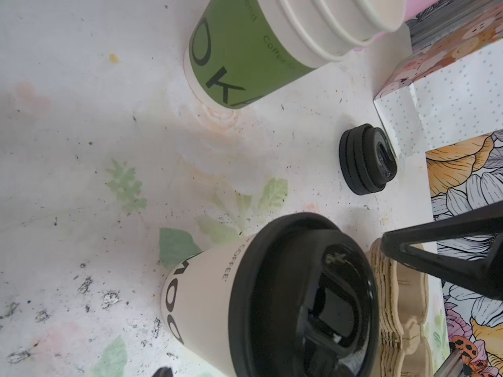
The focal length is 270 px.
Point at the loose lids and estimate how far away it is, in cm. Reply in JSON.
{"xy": [367, 164], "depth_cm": 35.3}
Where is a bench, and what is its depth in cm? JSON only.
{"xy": [23, 185], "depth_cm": 14.9}
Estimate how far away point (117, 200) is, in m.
0.179
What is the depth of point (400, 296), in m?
0.357
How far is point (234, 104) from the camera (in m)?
0.223
